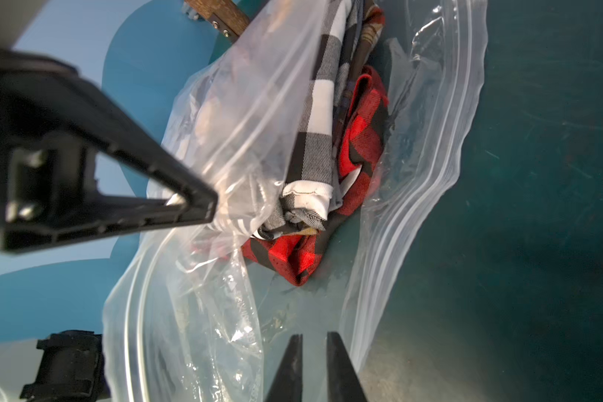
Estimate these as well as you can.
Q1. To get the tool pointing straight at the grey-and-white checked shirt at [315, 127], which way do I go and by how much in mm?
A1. 4 millimeters to the right and 58 millimeters up

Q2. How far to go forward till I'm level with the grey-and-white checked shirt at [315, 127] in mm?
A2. around 128 millimeters

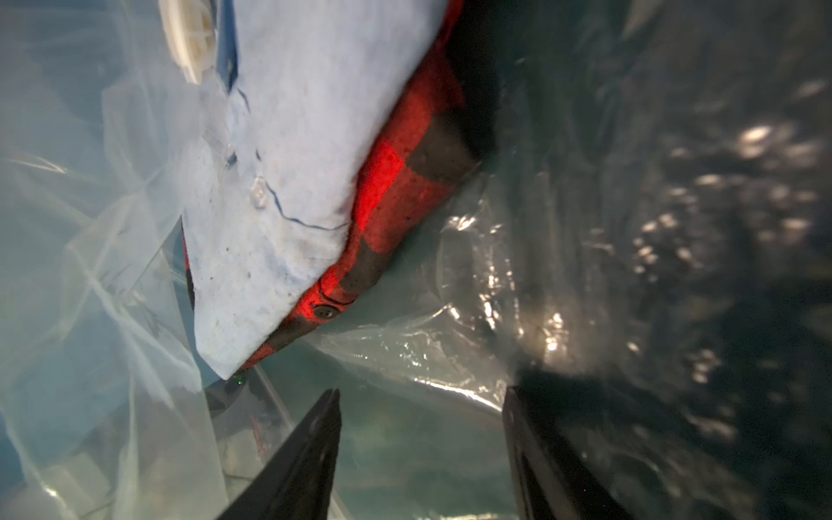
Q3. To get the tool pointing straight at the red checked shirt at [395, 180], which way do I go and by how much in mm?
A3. 6 millimeters to the left and 68 millimeters up

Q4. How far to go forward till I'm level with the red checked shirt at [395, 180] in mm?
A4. around 16 millimeters

